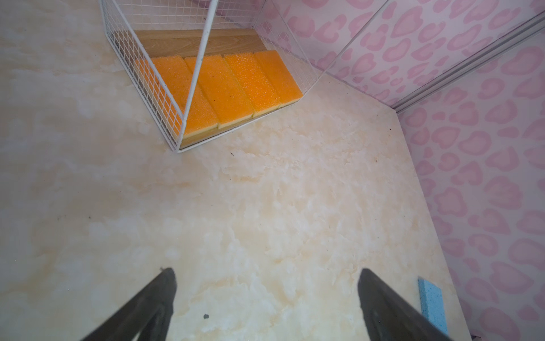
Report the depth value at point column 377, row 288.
about 79 millimeters
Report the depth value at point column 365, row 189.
about 487 millimeters
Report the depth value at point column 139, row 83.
about 280 millimeters
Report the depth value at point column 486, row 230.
about 556 millimeters
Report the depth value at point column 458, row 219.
about 609 millimeters
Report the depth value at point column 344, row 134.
about 522 millimeters
